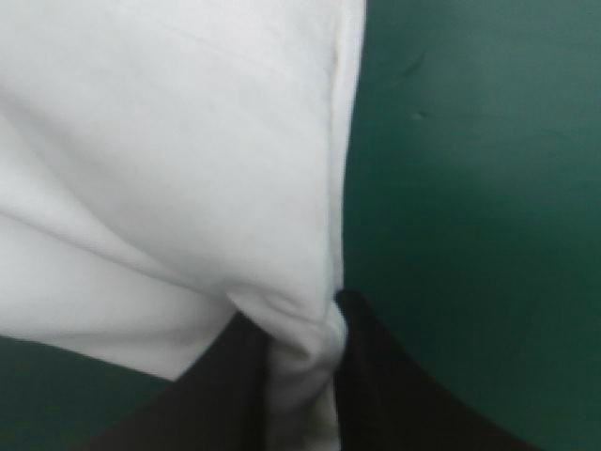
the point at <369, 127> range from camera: 10 cm.
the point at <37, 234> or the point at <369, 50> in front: The point at <369, 50>.
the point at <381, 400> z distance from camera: 7 cm.
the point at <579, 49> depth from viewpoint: 9 cm.
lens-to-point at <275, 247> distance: 10 cm.
